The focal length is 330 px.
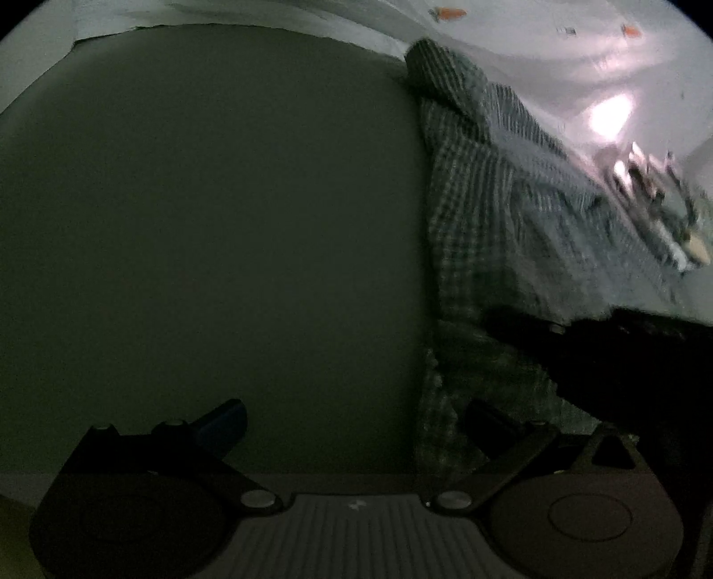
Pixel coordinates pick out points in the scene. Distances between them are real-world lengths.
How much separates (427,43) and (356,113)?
206 millimetres

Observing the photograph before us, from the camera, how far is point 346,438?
17.7cm

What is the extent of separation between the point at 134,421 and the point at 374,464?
13.6cm

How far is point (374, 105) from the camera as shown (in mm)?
372

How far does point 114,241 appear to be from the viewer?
0.187 m

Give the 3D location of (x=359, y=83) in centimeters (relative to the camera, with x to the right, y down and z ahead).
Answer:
(0.6, -33.7, 40.1)

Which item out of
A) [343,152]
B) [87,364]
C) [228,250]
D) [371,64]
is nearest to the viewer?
[87,364]

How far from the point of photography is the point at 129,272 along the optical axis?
18.1cm

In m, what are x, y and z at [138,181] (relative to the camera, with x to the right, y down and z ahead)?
(-0.177, -0.109, 0.215)

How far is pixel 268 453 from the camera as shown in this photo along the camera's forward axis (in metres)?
0.161

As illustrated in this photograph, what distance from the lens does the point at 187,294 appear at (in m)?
0.188

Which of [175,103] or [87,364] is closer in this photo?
[87,364]

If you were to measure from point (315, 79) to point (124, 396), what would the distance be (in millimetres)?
436

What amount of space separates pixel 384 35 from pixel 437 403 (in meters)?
0.643

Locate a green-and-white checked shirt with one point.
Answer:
(499, 214)

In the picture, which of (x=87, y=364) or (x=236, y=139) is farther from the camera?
(x=236, y=139)

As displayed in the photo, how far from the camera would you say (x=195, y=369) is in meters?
0.169

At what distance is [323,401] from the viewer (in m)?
0.184
